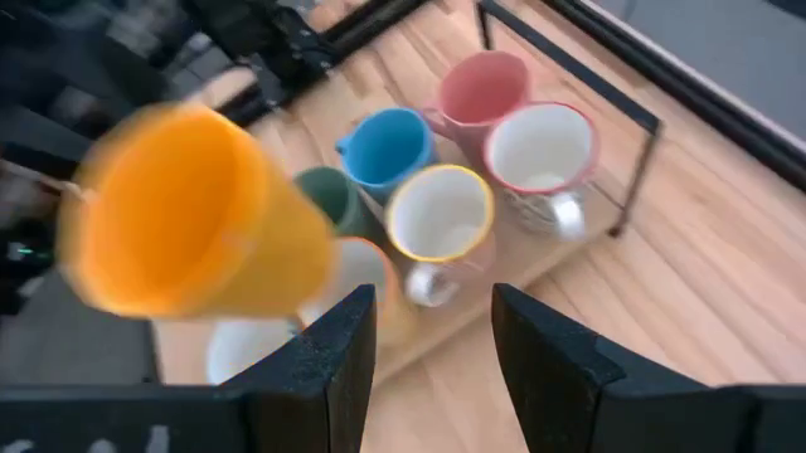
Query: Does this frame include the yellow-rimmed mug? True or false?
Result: True.
